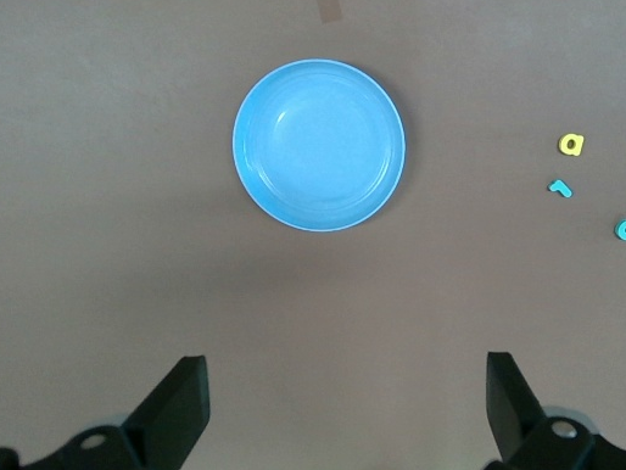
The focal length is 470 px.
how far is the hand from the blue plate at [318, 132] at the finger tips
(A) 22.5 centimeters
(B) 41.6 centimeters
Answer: (B)
